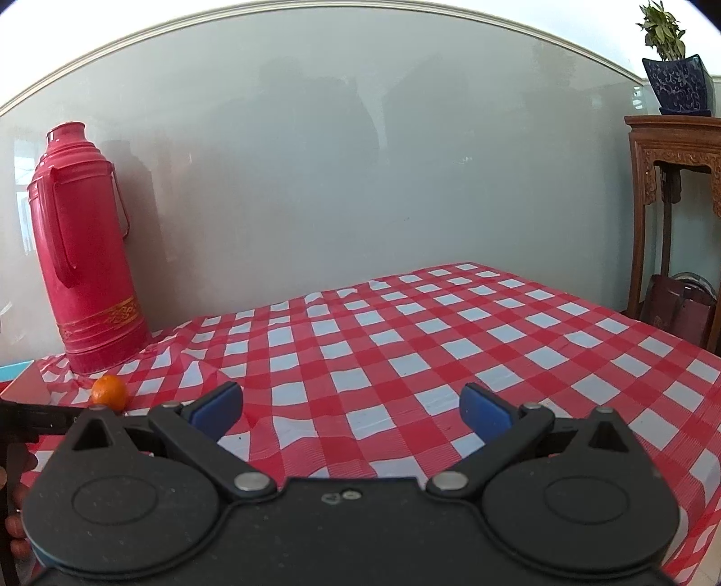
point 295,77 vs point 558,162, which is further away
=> Point 558,162.
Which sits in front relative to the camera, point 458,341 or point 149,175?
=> Point 458,341.
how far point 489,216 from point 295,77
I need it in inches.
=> 17.1 in.
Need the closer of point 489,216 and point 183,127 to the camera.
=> Point 183,127.
